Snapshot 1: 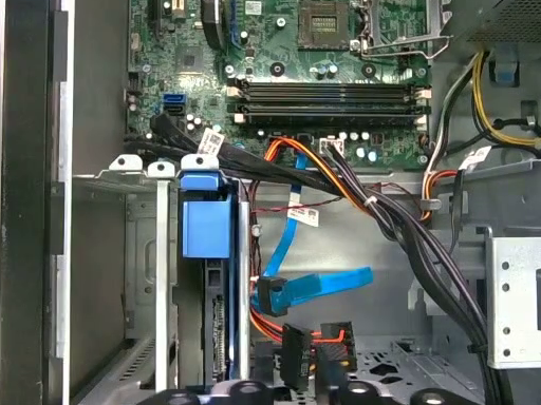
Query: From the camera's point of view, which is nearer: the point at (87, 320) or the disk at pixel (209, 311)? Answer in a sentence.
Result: The disk at pixel (209, 311) is nearer.
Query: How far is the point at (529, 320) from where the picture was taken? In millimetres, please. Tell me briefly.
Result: Maybe 193 millimeters.
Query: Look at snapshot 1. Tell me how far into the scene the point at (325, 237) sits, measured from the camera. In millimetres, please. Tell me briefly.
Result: Depth: 354 millimeters.
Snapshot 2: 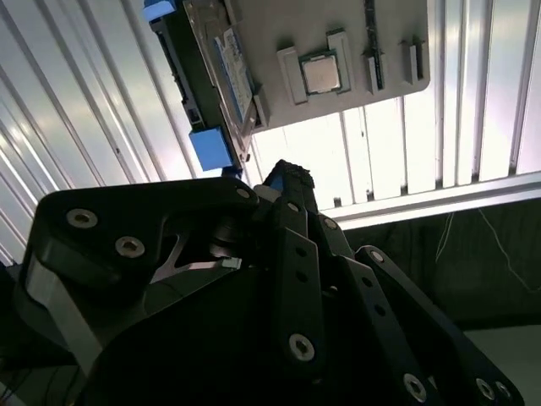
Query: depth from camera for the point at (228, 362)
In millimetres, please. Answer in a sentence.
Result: It's 63 millimeters away.
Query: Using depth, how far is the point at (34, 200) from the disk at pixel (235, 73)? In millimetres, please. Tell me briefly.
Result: Roughly 347 millimeters.
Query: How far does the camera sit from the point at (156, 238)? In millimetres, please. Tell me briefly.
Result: Depth: 78 millimeters.
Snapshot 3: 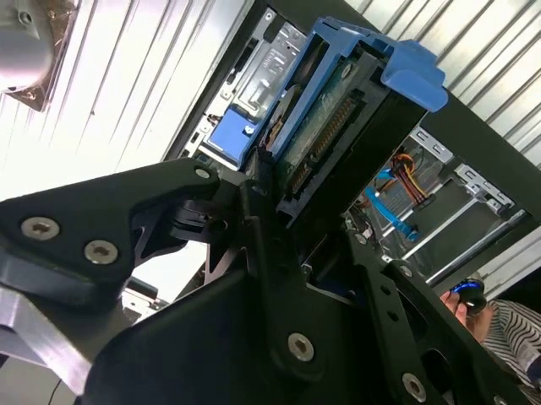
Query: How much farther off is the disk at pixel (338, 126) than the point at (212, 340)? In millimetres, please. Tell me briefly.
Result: Something like 47 millimeters.
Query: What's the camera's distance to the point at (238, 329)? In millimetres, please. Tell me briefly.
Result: Roughly 70 millimeters from the viewpoint.
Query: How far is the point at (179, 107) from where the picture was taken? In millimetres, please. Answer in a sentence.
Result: The depth is 483 millimeters.
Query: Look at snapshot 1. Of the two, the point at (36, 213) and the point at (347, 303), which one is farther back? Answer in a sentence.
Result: The point at (347, 303) is the more distant one.
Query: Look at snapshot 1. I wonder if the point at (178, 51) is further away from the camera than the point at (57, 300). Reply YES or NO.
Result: YES
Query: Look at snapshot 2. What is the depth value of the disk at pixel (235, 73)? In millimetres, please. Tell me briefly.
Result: Roughly 259 millimeters.
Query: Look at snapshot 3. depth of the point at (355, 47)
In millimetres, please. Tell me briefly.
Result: Close to 116 millimeters.
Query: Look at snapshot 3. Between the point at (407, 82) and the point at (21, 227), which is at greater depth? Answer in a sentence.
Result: The point at (407, 82) is further.
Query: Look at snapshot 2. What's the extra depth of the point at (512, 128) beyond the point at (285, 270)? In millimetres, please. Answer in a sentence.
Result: It's 271 millimeters farther away.
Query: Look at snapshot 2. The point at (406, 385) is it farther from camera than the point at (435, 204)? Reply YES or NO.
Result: NO
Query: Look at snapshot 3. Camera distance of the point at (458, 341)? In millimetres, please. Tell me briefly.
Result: 93 millimeters or so.
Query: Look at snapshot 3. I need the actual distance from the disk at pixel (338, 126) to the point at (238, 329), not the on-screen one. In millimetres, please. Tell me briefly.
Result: Best guess: 73 millimeters.
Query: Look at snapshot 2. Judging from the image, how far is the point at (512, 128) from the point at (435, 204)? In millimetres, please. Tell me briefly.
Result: Somewhere around 113 millimeters.
